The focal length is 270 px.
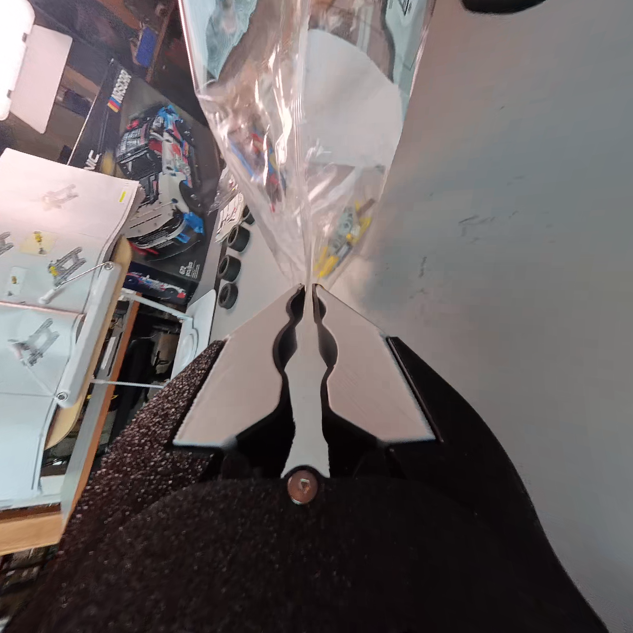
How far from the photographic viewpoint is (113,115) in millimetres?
514

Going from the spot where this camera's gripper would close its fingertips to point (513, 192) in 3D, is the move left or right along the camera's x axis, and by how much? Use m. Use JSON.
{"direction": "right", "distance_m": 0.123}

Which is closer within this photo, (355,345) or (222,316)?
(355,345)

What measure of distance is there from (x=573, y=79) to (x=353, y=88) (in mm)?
144

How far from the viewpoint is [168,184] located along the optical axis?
57.2cm

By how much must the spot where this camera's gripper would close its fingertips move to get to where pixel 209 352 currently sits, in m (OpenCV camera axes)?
(-0.036, 0.027, -0.063)

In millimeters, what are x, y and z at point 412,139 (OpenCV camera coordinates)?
(87, -160, 241)

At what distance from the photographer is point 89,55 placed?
0.502 m

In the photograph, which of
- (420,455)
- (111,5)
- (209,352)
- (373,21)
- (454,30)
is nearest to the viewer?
(420,455)

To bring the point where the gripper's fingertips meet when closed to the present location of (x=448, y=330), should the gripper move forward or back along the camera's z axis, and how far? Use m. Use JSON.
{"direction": "forward", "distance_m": 0.020}

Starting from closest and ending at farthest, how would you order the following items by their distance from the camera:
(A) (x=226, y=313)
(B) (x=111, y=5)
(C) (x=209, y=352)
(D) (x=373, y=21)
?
(C) (x=209, y=352)
(D) (x=373, y=21)
(A) (x=226, y=313)
(B) (x=111, y=5)

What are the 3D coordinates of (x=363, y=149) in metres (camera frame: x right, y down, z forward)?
(0.024, -0.086, 0.138)

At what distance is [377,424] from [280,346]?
1.74 inches

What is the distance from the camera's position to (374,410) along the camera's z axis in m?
0.071

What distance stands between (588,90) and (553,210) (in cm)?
7.3

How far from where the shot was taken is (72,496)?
4.049ft

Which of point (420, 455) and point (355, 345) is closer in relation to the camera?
point (420, 455)

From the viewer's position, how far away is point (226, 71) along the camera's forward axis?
0.128 m

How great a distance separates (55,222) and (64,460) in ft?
12.296

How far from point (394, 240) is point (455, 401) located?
0.583 feet

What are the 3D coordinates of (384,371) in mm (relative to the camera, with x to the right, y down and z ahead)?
(22, 17, 83)

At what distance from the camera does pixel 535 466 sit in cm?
12.6

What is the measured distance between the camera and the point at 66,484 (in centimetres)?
151.1

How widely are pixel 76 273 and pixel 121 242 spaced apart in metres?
0.081

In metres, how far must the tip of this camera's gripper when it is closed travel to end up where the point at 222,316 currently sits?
0.343

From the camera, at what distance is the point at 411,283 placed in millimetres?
203

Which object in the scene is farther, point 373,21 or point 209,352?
point 373,21
